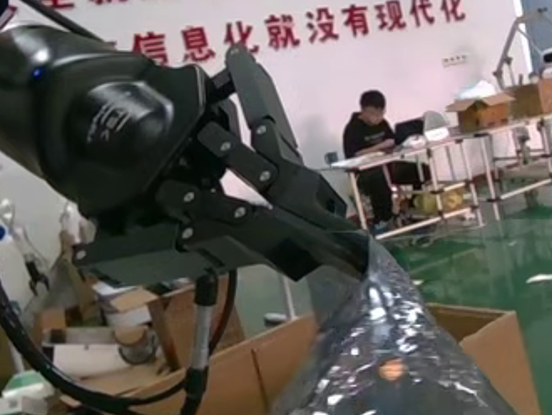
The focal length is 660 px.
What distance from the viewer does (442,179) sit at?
17.497 ft

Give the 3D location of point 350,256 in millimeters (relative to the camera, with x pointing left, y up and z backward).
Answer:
(-27, -18, -235)

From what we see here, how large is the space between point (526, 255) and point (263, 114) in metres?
3.86

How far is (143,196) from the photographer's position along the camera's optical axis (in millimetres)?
271

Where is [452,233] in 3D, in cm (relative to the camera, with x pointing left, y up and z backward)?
(-130.4, -19.1, -475.4)

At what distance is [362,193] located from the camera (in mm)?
4952

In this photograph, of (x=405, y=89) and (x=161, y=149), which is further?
(x=405, y=89)

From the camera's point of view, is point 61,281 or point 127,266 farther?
point 61,281

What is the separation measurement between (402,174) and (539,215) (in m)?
1.07

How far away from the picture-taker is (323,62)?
216.32 inches

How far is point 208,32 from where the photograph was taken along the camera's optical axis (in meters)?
5.15

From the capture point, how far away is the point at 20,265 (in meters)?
3.99

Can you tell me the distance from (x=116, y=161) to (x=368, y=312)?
0.13 m

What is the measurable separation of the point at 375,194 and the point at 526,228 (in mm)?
1146

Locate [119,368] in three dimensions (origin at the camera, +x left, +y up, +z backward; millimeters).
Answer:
(522, -544, -2269)

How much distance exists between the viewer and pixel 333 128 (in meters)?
5.54

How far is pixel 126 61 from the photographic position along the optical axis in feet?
0.94

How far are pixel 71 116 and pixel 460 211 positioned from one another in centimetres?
490.3

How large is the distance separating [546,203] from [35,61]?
5.08 meters

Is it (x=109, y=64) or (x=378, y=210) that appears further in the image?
(x=378, y=210)

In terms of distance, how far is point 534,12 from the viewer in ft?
19.95
